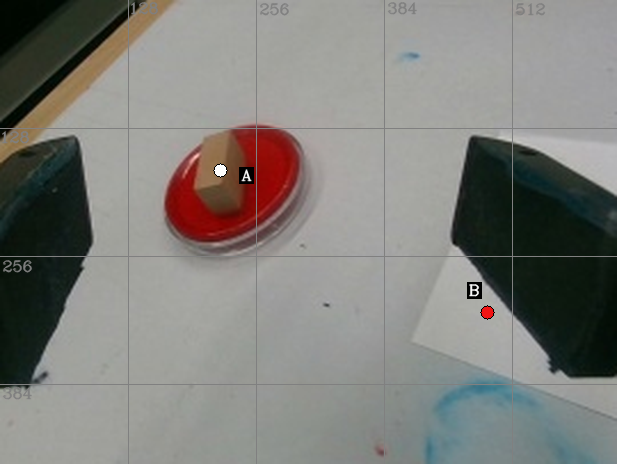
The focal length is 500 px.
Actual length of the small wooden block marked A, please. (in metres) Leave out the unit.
0.039
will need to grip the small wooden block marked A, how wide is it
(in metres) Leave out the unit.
0.023
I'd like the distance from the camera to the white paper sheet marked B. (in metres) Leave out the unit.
0.176
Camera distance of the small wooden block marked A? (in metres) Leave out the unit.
0.228
